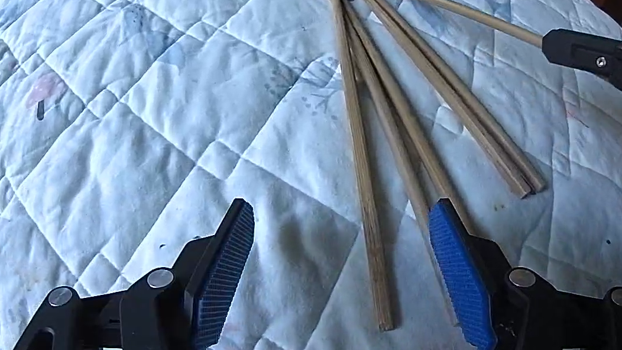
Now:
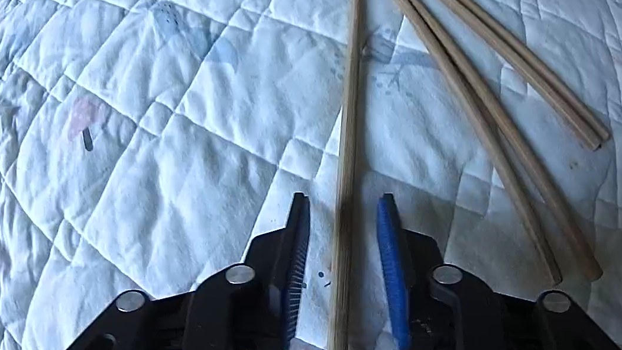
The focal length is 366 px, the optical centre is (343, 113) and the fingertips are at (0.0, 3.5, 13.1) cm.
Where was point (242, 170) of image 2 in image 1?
[163, 160]
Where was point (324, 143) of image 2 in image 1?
[243, 149]
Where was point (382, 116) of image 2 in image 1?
[302, 133]
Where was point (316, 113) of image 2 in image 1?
[242, 121]
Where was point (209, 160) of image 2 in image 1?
[136, 145]
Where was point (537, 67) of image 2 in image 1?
[475, 108]
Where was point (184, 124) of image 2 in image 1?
[124, 112]
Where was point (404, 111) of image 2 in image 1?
[325, 132]
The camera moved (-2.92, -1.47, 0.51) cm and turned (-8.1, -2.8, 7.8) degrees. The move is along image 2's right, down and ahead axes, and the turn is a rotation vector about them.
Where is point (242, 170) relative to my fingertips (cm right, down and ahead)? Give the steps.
Same point in image 1: (163, 160)
Lens distortion: too large to triangulate
Estimated depth ~ 15.3 cm
Right of the camera ~ -4.4 cm
Down from the camera ~ 2.5 cm
From the fingertips = (right, down, depth) - fingertips = (-4.4, 2.5, 15.3) - (0.0, 3.5, 13.1) = (-4.4, -1.0, 2.2) cm
Between the fingers? no
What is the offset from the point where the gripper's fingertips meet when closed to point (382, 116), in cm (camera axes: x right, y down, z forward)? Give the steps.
Same point in image 1: (302, 133)
Lens distortion: small
With the camera's turn undone = (302, 133) rotated by (8.1, 2.8, -7.8) degrees = (320, 85)
Disparity in x = 320 - 382 = -62 px
Pixels from centre = 320 - 343 = -23 px
Depth = (focal length * move right - pixels from centre * move ahead) / disparity = (366 * (-2.92) - (-23) * 0.51) / (-62) = (-1068.72 - (-11.73)) / (-62) = -1056.99 / (-62) = 17.0 cm
Right of the camera = (x - centre x) * depth / focal length = (382 - 343) * 17.0 / 366 = 1.8 cm
Down from the camera = (y - centre y) * depth / focal length = (116 - 113) * 17.0 / 366 = 0.1 cm
From the fingertips = (right, down, depth) - fingertips = (1.8, 0.1, 17.0) - (0.0, 3.5, 13.1) = (1.8, -3.4, 3.9) cm
Between the fingers? no
